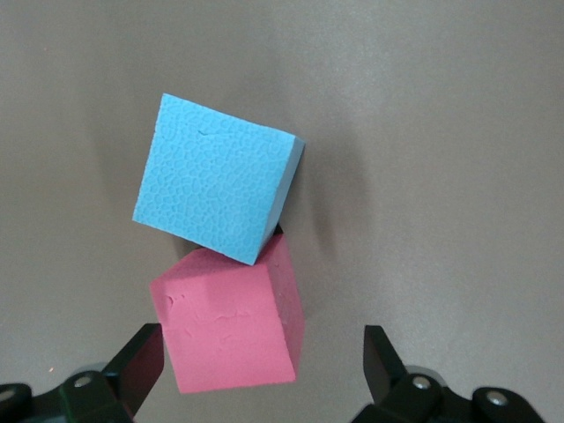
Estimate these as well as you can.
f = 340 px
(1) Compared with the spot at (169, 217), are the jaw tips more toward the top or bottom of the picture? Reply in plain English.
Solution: The jaw tips are nearer the bottom of the picture than the spot at (169, 217).
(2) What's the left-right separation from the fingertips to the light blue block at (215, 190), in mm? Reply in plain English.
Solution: The side-to-side move that centers the gripper on the light blue block at (215, 190) is 19mm left.
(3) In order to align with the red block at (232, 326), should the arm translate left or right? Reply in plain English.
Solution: Relative to the gripper, the red block at (232, 326) is on the left.
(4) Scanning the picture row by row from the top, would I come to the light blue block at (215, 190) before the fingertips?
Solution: Yes.
